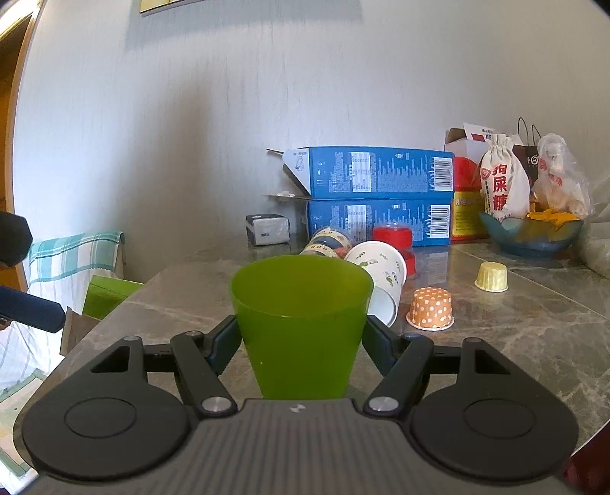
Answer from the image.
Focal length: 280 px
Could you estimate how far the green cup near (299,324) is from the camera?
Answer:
From the viewpoint of this photo, the green cup near (299,324) is 10.3 centimetres away.
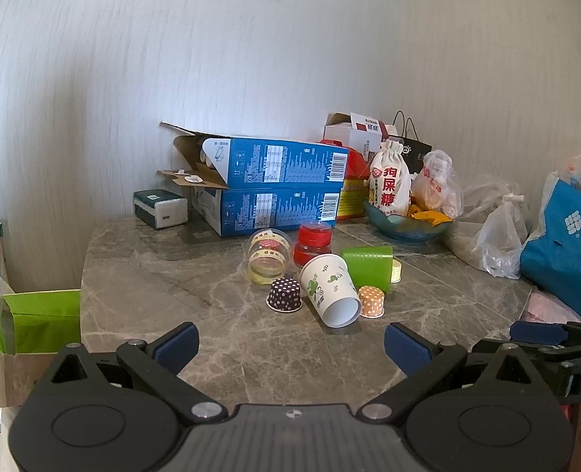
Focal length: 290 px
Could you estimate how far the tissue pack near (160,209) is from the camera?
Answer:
From the viewpoint of this photo, the tissue pack near (160,209) is 57.9 centimetres away.
